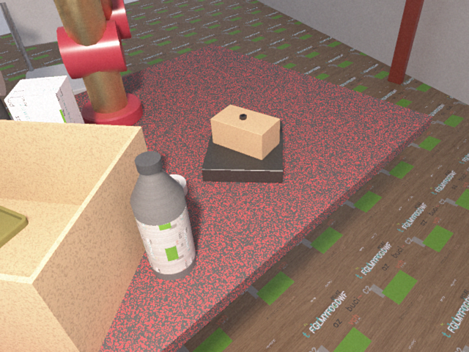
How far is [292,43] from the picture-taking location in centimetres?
344.9

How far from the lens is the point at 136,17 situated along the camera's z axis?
4415 mm

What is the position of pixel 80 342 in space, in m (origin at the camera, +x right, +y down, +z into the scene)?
(-0.170, 0.183, 0.396)

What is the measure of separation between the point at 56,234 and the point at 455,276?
143.7 centimetres

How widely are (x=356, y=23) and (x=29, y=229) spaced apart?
127.76 inches

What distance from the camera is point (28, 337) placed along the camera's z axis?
1.295 feet

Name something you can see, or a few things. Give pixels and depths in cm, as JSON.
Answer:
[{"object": "box", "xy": [245, 132], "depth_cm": 65.1}]

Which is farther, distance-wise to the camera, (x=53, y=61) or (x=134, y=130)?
(x=53, y=61)

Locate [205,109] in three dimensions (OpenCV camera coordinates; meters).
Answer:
(-0.072, -0.164, 0.889)

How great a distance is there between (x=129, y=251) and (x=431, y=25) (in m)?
2.731

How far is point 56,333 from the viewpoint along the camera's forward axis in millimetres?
374

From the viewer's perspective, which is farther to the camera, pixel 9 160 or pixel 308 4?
pixel 308 4

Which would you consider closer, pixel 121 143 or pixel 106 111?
pixel 121 143

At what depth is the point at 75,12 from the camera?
0.668 metres

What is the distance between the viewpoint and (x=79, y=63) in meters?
0.734

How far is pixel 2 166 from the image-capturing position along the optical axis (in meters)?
0.608

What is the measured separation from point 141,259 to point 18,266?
0.602ft

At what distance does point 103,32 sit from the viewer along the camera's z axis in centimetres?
72.8
